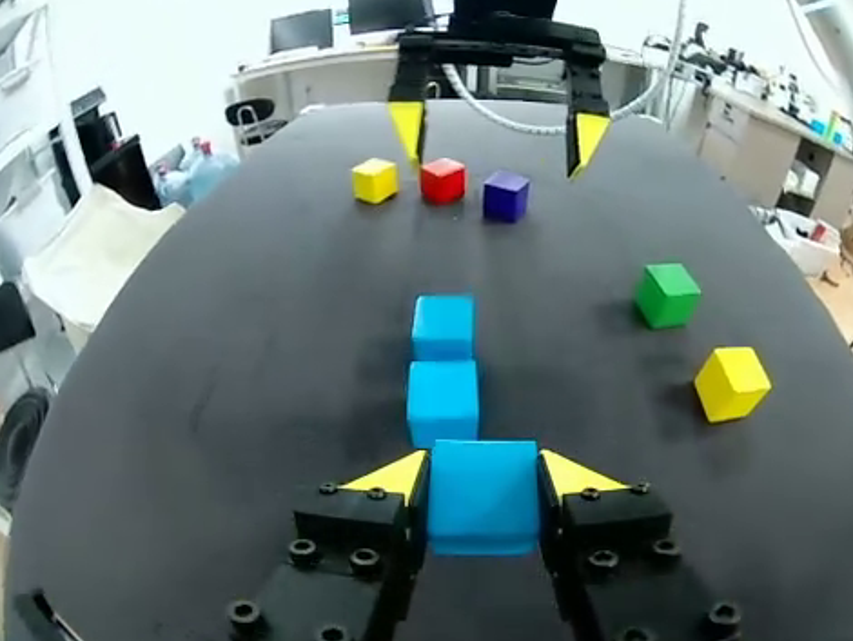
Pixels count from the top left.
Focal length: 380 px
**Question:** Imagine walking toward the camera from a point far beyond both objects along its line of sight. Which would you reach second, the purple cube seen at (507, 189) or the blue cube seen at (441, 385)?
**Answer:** the blue cube

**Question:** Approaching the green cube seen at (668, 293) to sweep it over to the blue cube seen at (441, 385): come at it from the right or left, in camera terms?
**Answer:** right

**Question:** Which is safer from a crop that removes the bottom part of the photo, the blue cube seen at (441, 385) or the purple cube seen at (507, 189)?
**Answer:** the purple cube

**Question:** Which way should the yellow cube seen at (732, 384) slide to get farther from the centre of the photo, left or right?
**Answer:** right

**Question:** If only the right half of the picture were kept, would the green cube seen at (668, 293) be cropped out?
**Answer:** no

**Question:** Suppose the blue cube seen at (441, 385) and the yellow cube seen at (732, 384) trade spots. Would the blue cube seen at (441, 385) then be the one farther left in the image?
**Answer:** no

